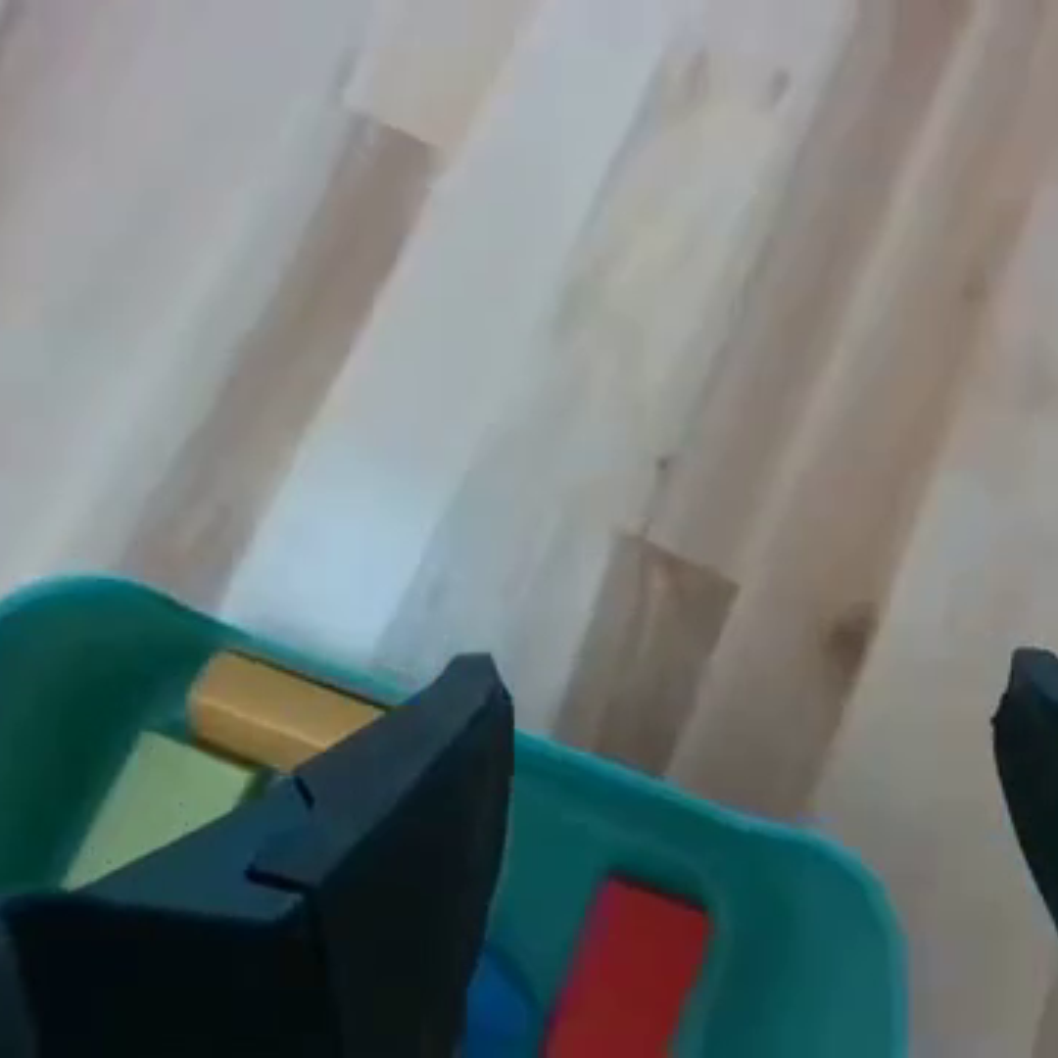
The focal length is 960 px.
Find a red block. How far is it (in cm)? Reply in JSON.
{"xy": [630, 962], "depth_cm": 24.7}
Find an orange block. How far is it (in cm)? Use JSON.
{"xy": [280, 709], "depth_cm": 22.8}
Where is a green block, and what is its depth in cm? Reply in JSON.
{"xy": [157, 815], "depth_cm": 23.3}
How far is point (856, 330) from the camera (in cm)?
30.2
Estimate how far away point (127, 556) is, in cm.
25.8
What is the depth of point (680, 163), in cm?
30.0
